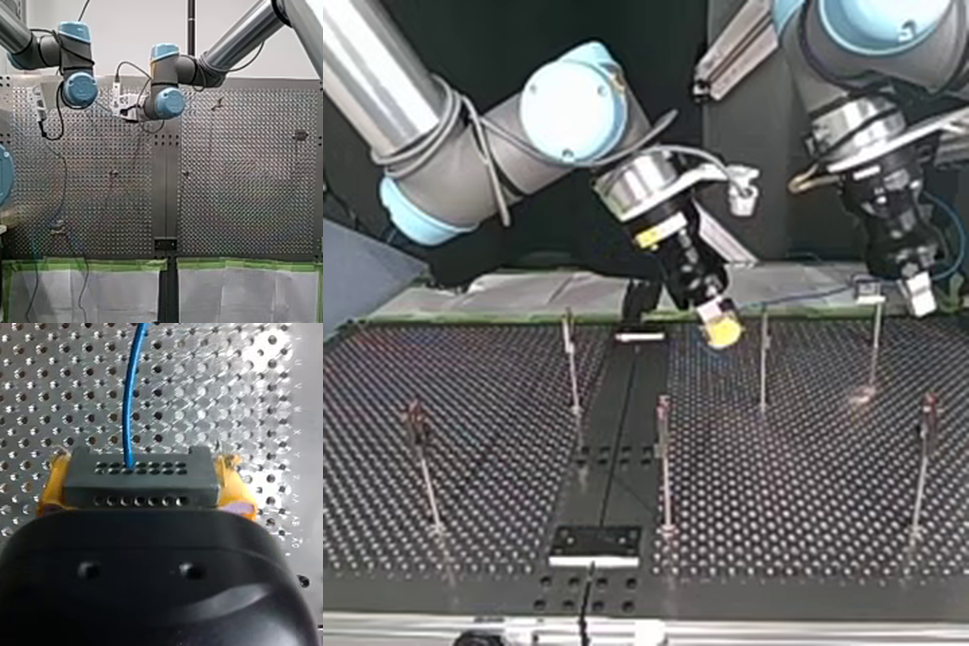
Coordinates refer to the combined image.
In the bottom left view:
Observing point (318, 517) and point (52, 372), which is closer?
point (52, 372)

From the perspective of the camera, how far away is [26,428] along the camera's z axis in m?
0.351

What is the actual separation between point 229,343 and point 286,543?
185 millimetres

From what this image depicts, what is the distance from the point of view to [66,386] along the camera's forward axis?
13.82 inches

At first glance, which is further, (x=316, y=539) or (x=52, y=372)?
(x=316, y=539)

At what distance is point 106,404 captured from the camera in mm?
355

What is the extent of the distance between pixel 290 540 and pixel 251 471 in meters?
0.073

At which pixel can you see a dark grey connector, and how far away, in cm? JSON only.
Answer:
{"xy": [140, 490], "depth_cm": 10.3}

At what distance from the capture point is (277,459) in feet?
1.220

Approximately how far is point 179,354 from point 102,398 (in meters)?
0.077

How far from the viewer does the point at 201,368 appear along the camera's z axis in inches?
14.24

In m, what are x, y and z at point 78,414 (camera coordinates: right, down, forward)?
(-0.073, -0.063, 0.354)

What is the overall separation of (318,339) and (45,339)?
0.238 meters

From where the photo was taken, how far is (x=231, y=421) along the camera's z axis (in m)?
0.366

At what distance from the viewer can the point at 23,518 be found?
359 millimetres

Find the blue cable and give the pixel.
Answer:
(128, 390)

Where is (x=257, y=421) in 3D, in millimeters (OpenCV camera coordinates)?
(86, -56, 370)

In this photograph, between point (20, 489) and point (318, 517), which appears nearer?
point (20, 489)

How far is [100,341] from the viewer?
0.350 metres
